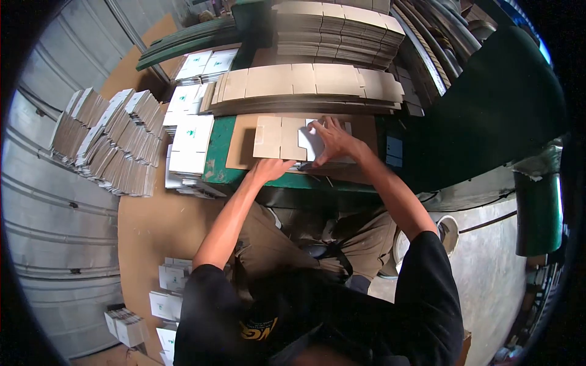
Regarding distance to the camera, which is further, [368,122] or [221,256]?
[368,122]

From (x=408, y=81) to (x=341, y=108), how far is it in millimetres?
371

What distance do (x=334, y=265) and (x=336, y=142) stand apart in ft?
1.288

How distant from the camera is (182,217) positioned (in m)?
1.126

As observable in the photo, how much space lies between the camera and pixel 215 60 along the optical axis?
75.1 cm

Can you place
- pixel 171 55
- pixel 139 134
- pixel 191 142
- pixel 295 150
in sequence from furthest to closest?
pixel 139 134 > pixel 171 55 > pixel 191 142 > pixel 295 150

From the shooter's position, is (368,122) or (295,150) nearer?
(295,150)

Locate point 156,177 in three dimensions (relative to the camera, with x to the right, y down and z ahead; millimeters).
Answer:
(-1060, -34, 1219)

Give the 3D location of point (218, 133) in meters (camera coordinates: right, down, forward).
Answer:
(-0.263, -0.178, 0.637)

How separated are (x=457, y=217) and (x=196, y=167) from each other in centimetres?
195.0

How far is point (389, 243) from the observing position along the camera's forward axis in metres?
0.616

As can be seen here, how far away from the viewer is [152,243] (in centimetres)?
108.8

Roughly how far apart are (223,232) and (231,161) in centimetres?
28.4

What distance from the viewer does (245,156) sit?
60.6 cm

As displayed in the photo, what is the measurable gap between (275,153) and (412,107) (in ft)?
1.808

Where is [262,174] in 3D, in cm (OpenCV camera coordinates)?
(-7.1, -1.7, 48.3)

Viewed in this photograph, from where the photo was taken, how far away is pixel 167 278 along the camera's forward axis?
820mm

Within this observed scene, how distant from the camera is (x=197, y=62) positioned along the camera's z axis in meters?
0.751

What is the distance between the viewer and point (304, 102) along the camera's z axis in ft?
1.841

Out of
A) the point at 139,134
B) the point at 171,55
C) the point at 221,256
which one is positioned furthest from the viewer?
the point at 139,134

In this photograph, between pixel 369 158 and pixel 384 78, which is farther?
pixel 384 78

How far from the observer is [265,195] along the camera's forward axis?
1146 mm

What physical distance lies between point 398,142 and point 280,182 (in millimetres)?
443
